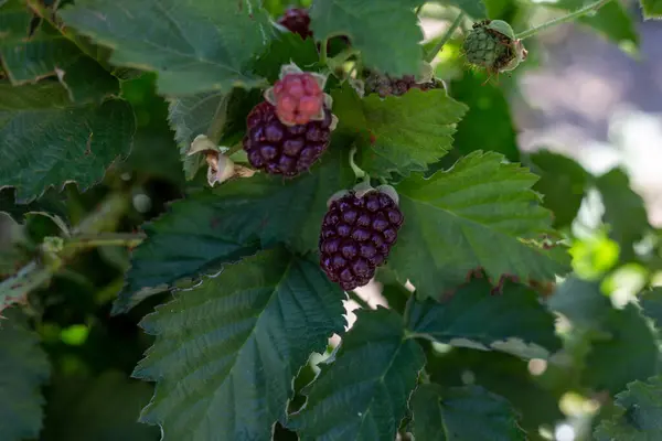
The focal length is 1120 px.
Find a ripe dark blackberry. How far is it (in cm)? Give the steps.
Location: (358, 237)
Endpoints: (335, 281), (380, 192)
Size in the image = √((380 - 335)² + (281 - 192)²) = 100 px
True size ≈ 2.7 cm
Distance from the camera = focal length × true size / size in the image = 1120 × 2.7 / 100 = 30.2 cm
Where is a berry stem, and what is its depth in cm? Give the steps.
Location: (445, 38)
Endpoints: (426, 61), (463, 11)
Size in the image = √((463 - 426)² + (61 - 11)²) = 62 px
True size ≈ 1.7 cm
Distance from the camera = focal length × true size / size in the image = 1120 × 1.7 / 62 = 30.7 cm
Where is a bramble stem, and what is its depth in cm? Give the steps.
Location: (104, 240)
Endpoints: (64, 244), (145, 237)
Size in the image = √((145 - 64)² + (244 - 237)²) = 81 px
True size ≈ 2.6 cm
Distance from the camera = focal length × true size / size in the image = 1120 × 2.6 / 81 = 36.0 cm
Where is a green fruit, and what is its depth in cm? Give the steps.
Location: (493, 46)
Endpoints: (467, 35), (524, 57)
Size in the image = √((524 - 467)² + (57 - 35)²) = 61 px
True size ≈ 1.7 cm
Distance from the camera = focal length × true size / size in the image = 1120 × 1.7 / 61 = 31.2 cm
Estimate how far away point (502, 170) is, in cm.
32.0
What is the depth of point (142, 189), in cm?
42.7
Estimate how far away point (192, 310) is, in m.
0.313
